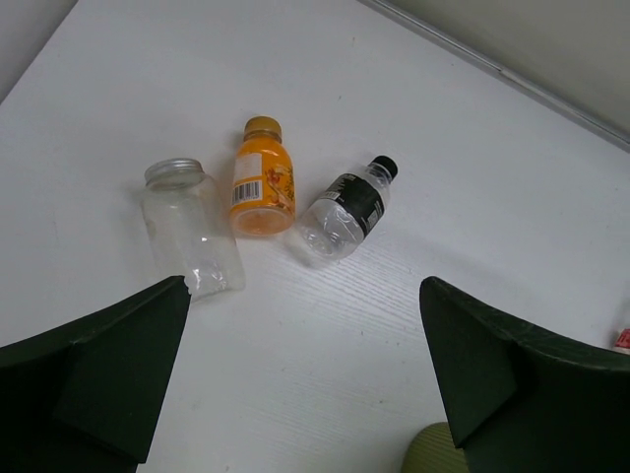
- I need the actual distance from the surface at (120, 31) to the surface at (323, 348), not the on-screen one. Report lengths in mm. No need to be exact. Answer in a sentence.
- The actual distance between the surface at (120, 31) and the surface at (323, 348) is close to 405 mm.
- which is nearer, the surface at (189, 368) or the surface at (120, 31)
Answer in a sentence.
- Comparing the surface at (189, 368) and the surface at (120, 31), the smaller distance from the camera belongs to the surface at (189, 368).
- Is the surface at (168, 403) more in the foreground than the surface at (395, 257)?
- yes
- In this picture, how far from the camera is the surface at (323, 348)? Report lengths in mm. No need to be exact. Answer in a sentence.
- In camera coordinates, the surface at (323, 348) has a depth of 398 mm.
- How far is the surface at (105, 304) from me, looking through this camera? Report lengths in mm. No need to be exact. Answer in a sentence.
- Relative to the camera, the surface at (105, 304) sits at a depth of 351 mm.
- The surface at (55, 147) is how far from the camera? Report lengths in mm. No need to be exact. Answer in a sentence.
- Measured from the camera, the surface at (55, 147) is 370 mm away.
- How far is the surface at (168, 403) away from the surface at (395, 257)? Report lengths in mm. No need to be exact. Answer in a sentence.
- distance from the surface at (168, 403) to the surface at (395, 257) is roughly 277 mm
